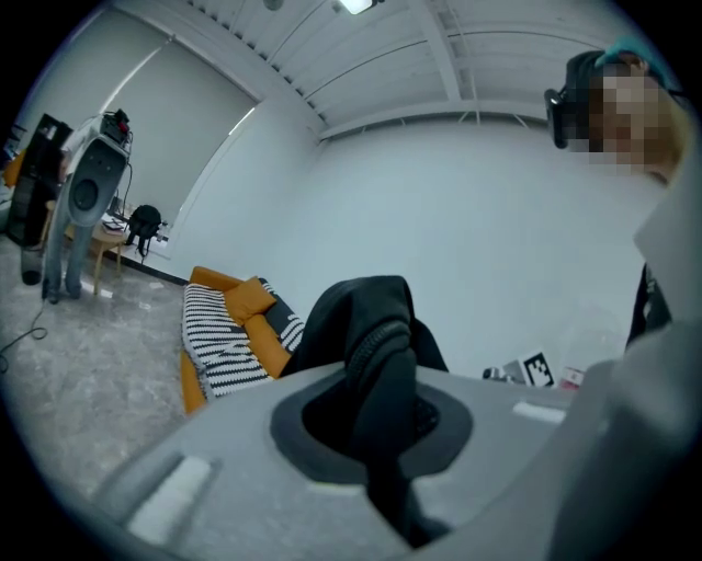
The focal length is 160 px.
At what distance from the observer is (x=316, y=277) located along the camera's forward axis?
116.6cm

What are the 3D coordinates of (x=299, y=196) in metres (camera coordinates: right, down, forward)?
(-0.635, -0.937, 1.726)

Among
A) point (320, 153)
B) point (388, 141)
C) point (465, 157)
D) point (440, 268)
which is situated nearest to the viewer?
point (440, 268)

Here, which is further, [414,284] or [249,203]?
[249,203]

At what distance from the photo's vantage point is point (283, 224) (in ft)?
5.57

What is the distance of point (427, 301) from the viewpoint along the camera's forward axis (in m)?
0.74

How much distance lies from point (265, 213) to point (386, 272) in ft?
5.83

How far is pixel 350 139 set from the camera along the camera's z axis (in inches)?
65.27

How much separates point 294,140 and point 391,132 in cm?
122.8

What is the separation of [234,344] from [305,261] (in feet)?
2.57

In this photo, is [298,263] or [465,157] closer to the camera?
[465,157]

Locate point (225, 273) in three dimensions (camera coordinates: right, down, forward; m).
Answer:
(-1.607, -0.063, 1.737)

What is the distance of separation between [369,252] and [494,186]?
2.815 ft

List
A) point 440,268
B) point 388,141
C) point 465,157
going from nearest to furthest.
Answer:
point 440,268, point 465,157, point 388,141

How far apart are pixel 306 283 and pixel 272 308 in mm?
329

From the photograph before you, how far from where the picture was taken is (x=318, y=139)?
1.88 m

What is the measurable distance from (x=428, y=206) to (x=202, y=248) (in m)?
2.23

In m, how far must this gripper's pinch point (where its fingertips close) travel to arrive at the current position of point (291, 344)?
0.98

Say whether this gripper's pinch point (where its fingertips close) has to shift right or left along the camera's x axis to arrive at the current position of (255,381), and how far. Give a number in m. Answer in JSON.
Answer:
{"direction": "left", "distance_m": 0.495}

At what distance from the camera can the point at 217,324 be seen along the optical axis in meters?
0.85

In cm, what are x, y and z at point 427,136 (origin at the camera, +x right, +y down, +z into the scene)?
(60.9, -121.3, 108.5)

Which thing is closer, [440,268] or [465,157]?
[440,268]

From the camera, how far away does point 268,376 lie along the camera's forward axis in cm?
73.6

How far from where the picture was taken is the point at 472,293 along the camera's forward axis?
65.1cm

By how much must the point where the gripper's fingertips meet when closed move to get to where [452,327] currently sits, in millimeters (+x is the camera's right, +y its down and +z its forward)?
(416, 160, 540)

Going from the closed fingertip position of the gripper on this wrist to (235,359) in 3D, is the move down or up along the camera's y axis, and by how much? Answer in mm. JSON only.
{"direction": "down", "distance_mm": 373}

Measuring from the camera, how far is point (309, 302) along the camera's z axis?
1.12 metres
